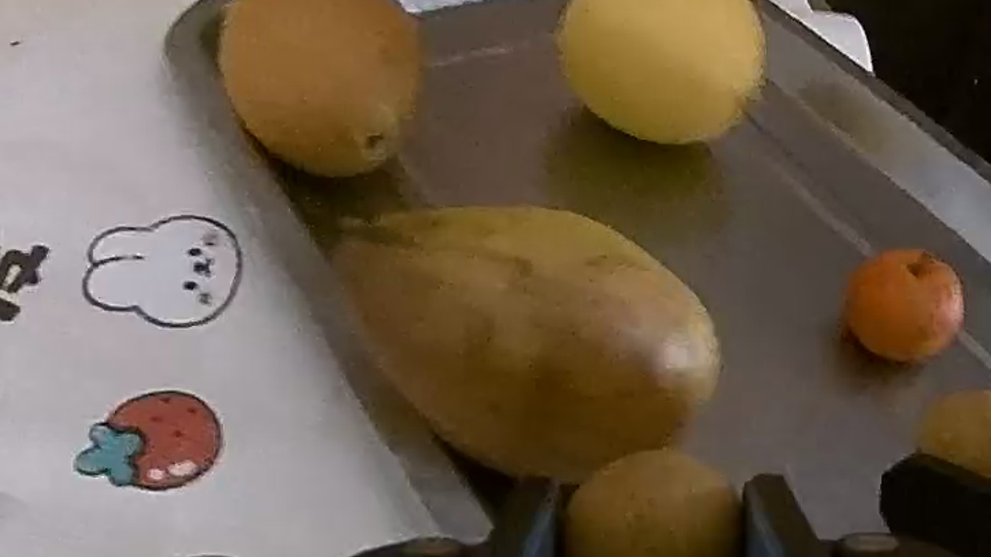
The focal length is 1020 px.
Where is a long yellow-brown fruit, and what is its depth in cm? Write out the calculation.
Position in the image: (533, 335)
Edge pixels: (386, 381), (674, 274)
Span in pixels = √((674 − 386)² + (381 − 274)²) = 307 px
Physical span ≈ 5.8 cm
Depth = focal length × physical span / span in pixels = 1020 × 5.8 / 307 = 19.3 cm
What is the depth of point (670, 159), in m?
0.307
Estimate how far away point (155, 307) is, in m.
0.218
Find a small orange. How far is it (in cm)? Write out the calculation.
Position in the image: (902, 304)
Edge pixels: (841, 300), (964, 314)
Span in pixels = √((964 − 841)² + (314 − 300)²) = 124 px
Physical span ≈ 3.2 cm
Depth = focal length × physical span / span in pixels = 1020 × 3.2 / 124 = 26.3 cm
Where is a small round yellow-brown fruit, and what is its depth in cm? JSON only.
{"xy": [652, 513], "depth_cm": 13.2}
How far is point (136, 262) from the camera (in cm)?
22.7
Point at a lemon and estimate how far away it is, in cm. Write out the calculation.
Position in the image: (663, 48)
Edge pixels: (564, 12), (762, 84)
Span in pixels = √((762 − 564)² + (84 − 12)²) = 211 px
Physical span ≈ 6.0 cm
Depth = focal length × physical span / span in pixels = 1020 × 6.0 / 211 = 29.0 cm
